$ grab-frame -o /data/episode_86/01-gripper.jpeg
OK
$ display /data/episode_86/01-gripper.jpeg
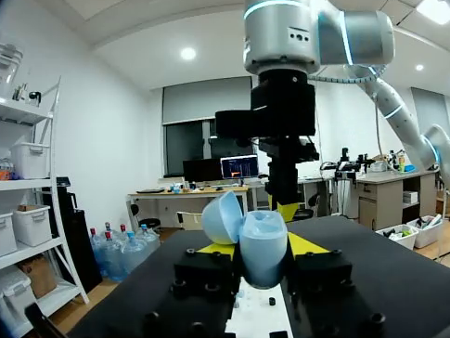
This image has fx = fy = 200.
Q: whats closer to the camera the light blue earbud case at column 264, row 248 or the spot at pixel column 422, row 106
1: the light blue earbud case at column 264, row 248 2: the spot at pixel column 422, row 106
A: 1
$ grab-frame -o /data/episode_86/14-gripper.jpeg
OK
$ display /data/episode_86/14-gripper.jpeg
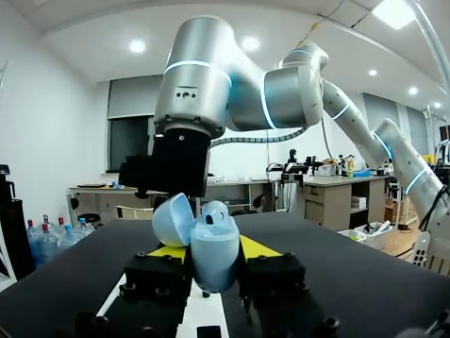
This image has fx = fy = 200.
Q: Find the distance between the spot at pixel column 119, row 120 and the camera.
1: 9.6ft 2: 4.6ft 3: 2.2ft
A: 1
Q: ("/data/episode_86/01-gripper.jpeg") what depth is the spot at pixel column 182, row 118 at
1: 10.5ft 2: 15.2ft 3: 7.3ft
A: 1
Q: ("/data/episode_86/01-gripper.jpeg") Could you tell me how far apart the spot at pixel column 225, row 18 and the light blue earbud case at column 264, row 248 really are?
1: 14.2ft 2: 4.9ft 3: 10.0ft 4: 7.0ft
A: 4
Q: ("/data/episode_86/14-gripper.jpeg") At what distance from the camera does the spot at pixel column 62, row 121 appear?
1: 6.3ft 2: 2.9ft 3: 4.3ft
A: 1
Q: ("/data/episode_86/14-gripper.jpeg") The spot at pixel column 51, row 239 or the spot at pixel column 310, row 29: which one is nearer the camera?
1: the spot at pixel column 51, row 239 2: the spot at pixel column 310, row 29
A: 1
